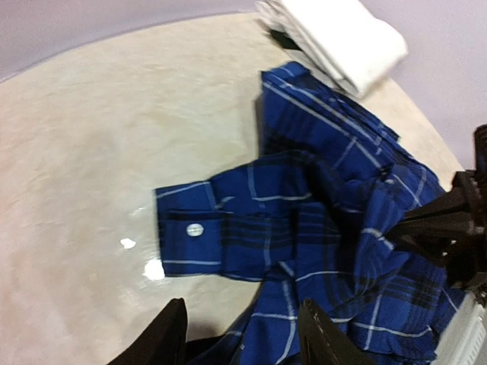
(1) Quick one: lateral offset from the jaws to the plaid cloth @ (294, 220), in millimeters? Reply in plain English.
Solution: Something like 55mm to the right.
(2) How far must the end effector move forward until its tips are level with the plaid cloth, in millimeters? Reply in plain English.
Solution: It's 163mm.
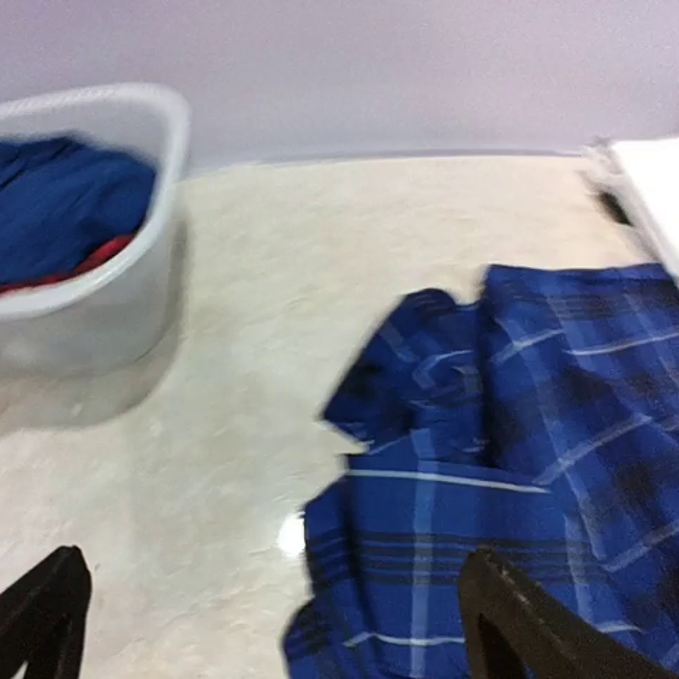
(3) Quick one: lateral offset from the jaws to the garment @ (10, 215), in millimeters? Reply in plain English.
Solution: Something like 243mm to the left.
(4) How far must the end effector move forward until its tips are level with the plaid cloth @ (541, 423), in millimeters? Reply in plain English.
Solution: It's 209mm.
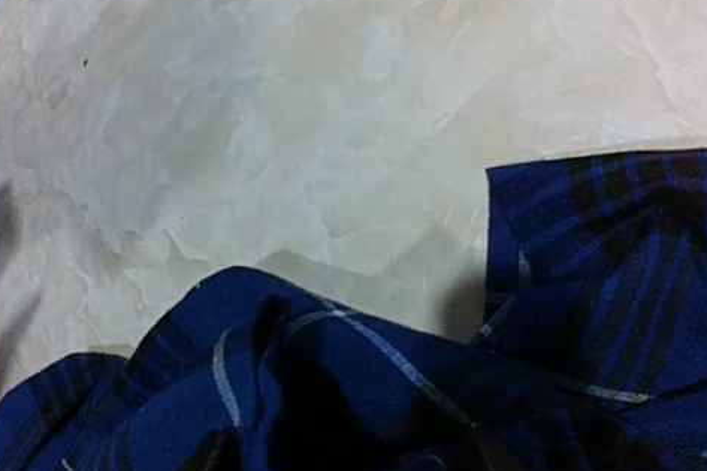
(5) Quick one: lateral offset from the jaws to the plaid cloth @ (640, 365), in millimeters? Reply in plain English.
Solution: Something like 68mm to the right.
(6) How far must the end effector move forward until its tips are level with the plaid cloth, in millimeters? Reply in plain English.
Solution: It's 11mm.
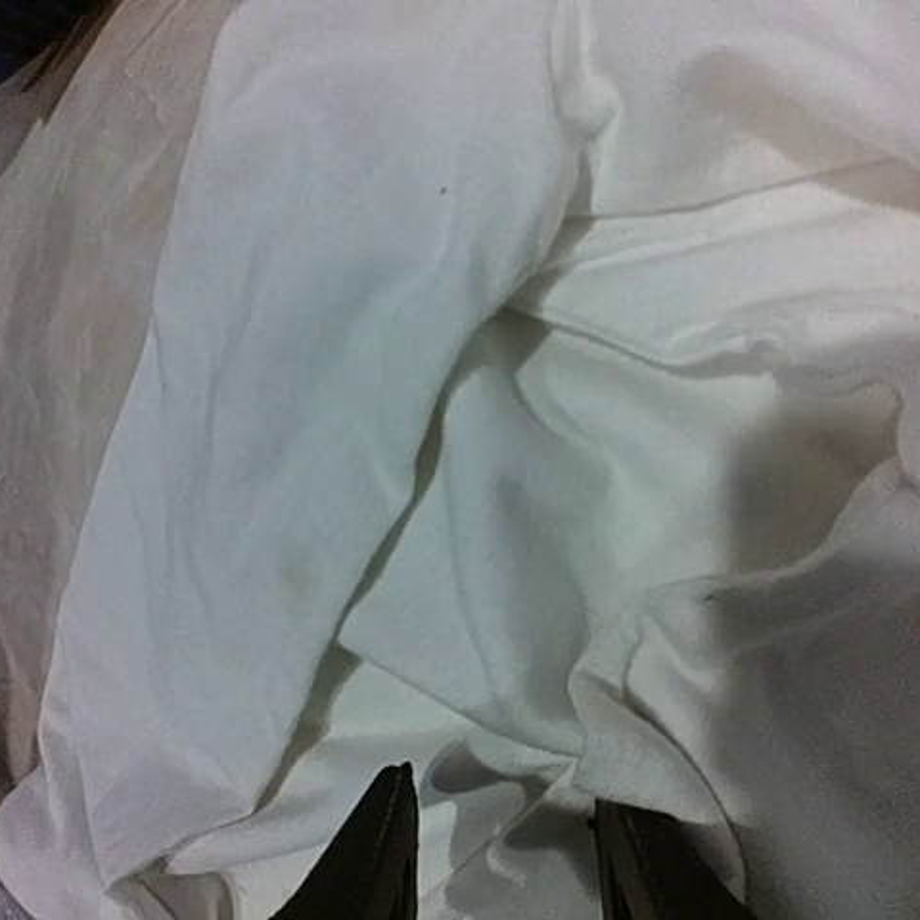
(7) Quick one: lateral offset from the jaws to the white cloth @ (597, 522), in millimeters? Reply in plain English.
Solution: Something like 13mm to the right.
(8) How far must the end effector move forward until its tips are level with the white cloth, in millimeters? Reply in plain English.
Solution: It's 20mm.
